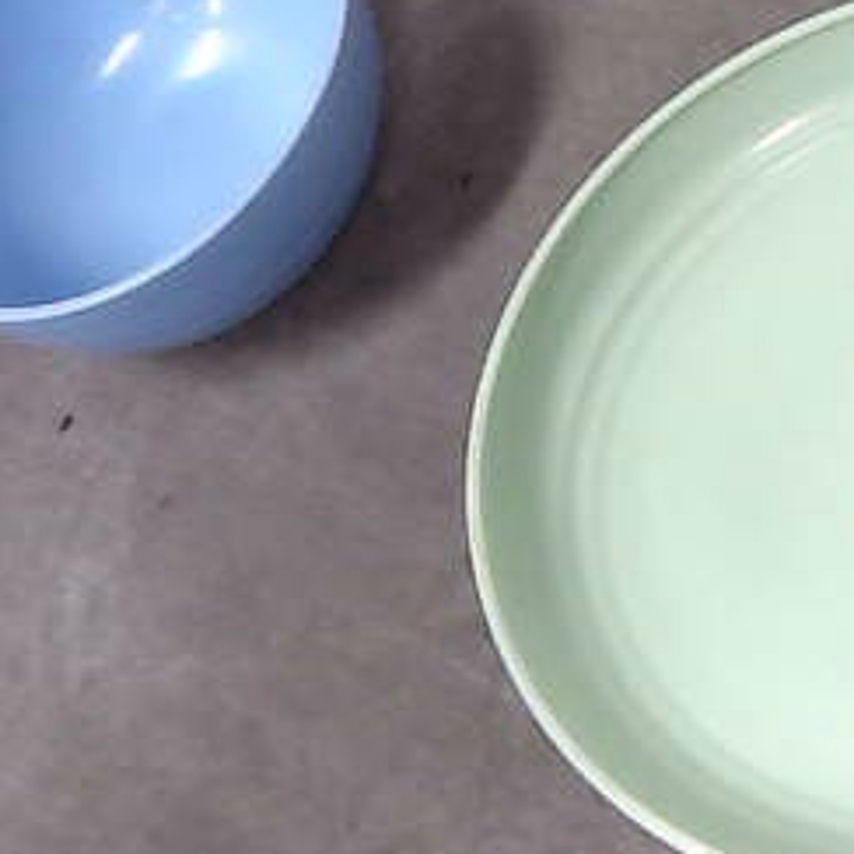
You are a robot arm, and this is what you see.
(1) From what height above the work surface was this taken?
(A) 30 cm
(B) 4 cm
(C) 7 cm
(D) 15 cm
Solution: (A) 30 cm
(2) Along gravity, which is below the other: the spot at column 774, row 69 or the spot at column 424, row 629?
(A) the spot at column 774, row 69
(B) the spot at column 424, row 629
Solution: (B) the spot at column 424, row 629
